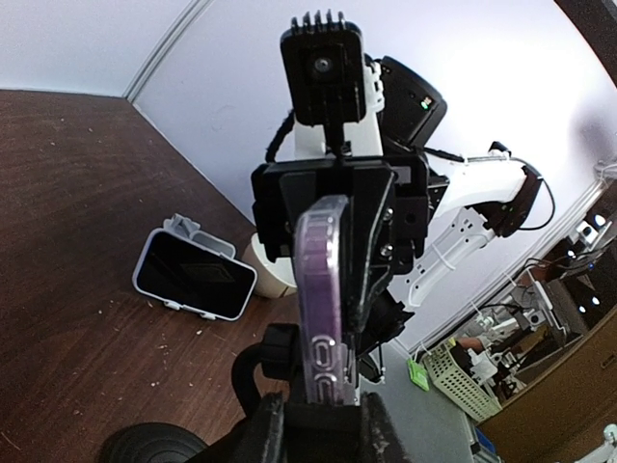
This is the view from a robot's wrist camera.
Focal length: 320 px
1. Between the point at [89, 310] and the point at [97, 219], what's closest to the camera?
The point at [89, 310]
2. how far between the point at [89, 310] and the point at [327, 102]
About 292 millimetres
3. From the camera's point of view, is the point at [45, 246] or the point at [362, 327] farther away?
The point at [45, 246]
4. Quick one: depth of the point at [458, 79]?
About 616 millimetres
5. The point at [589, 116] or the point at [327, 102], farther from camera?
The point at [589, 116]
